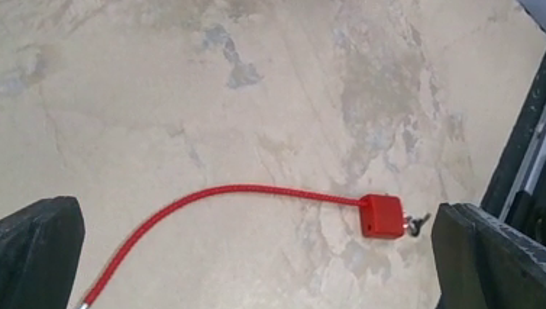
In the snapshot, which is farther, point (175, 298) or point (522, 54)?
point (522, 54)

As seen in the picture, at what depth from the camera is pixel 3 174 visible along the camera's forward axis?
387mm

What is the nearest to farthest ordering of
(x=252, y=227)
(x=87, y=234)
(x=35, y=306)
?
(x=35, y=306)
(x=87, y=234)
(x=252, y=227)

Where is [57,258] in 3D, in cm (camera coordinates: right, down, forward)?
(-4.5, 2.2, 13.4)

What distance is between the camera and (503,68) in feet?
2.190

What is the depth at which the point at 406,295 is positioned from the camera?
1.688 feet

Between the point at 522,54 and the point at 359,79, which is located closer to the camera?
the point at 359,79

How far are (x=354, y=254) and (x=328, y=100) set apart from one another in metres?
0.129

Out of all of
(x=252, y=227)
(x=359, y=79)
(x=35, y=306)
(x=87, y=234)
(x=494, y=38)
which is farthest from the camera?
(x=494, y=38)

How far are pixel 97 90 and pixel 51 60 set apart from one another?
0.036 m

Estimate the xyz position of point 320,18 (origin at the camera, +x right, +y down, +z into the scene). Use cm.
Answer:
(4.3, -12.2, 55.4)

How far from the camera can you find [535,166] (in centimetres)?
63.7

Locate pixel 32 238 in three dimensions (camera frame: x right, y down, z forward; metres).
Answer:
(-0.045, 0.016, 0.120)

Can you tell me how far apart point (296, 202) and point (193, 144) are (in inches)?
3.64

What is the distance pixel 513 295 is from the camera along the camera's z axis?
0.099m

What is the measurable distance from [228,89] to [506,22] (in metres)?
0.378

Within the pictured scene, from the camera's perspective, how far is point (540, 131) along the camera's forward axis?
26.15 inches

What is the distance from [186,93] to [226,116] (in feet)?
0.117

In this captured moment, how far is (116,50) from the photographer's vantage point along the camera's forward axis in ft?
1.466

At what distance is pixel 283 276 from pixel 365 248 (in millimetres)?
82

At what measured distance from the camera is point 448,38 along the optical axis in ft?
2.081

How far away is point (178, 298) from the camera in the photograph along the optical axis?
0.421 metres

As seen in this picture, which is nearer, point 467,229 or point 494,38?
point 467,229
